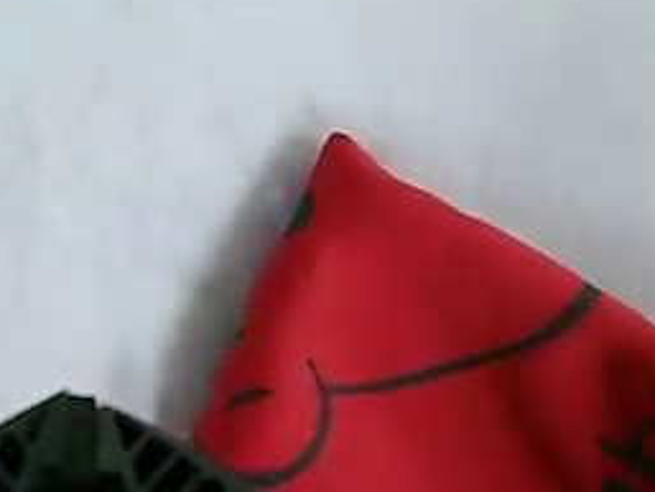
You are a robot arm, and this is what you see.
Let me know the depth of the spot at (544, 373). Tell me briefly.
=> Roughly 8.7 inches.
please estimate depth for the spot at (202, 490)
Tell me briefly.
=> I'd estimate 4.4 inches.
Q: distance between the spot at (630, 44) and the red shirt at (485, 449)? Tell me briefly.
=> I get 3.3 inches.
Estimate how far the spot at (281, 373) lies from the spot at (11, 350) in the physical scene. Tell me briefly.
=> That's roughly 1.9 inches.
What's the depth to the red shirt at (485, 449)? Tell me briefly.
=> The depth is 8.8 inches.
Judging from the image, how far is the spot at (202, 490) from the spot at (544, 373)? Tell me briefly.
=> Approximately 4.8 inches.
please estimate depth for the spot at (11, 350)
Tell me briefly.
=> I'd say 7.7 inches.
